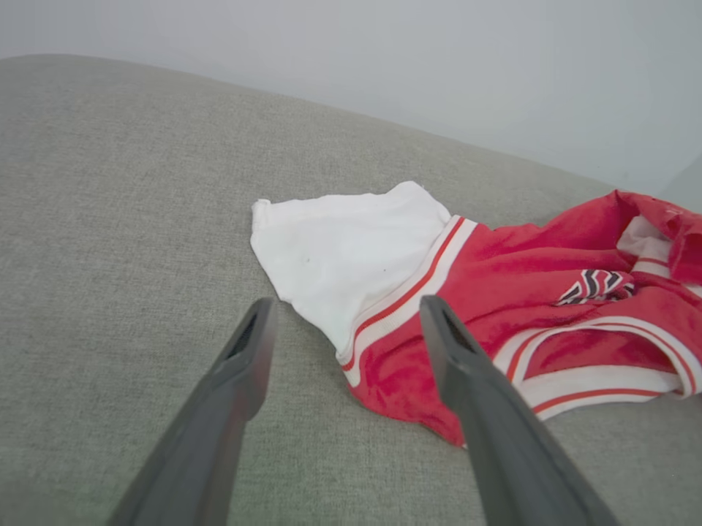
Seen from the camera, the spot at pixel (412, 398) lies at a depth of 16.9 centimeters.
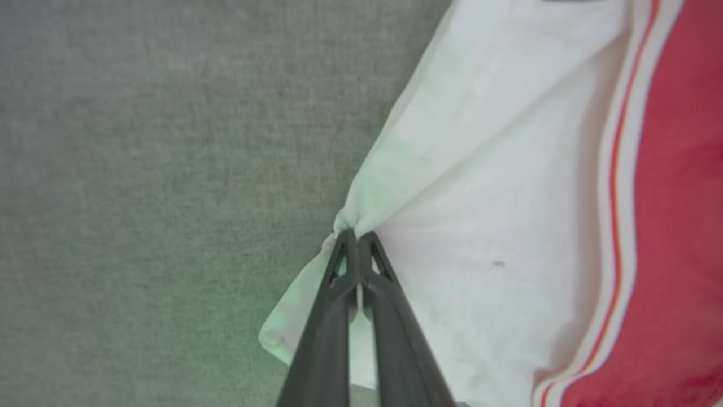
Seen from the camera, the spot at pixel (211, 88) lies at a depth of 7.6 centimeters.
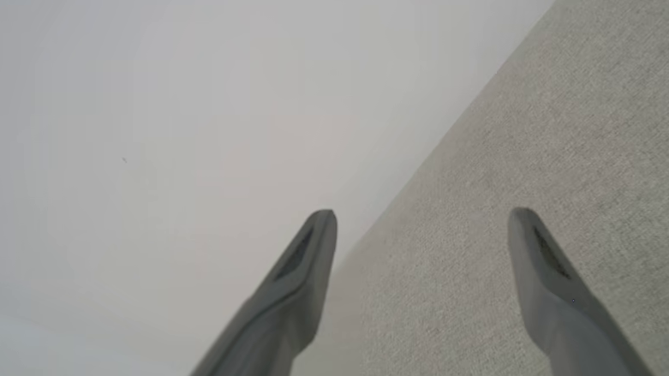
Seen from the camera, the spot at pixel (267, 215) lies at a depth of 77.7 centimeters.
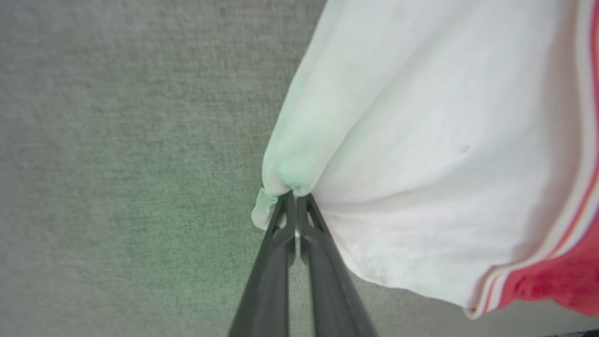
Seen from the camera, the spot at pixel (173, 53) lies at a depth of 6.1 centimeters.
